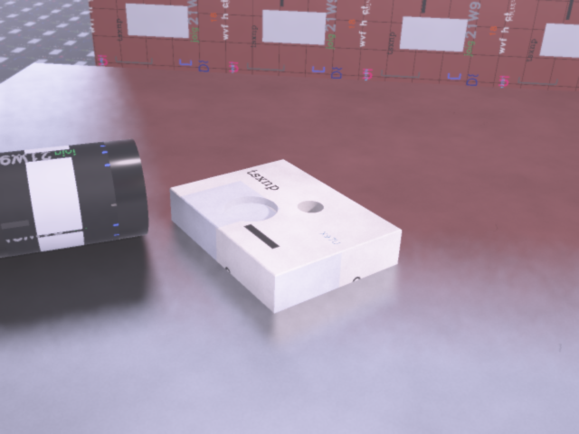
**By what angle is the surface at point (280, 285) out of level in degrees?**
90 deg

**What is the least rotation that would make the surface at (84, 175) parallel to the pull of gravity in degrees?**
46 deg

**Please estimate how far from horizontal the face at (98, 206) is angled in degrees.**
80 deg

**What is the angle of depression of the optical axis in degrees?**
28 deg

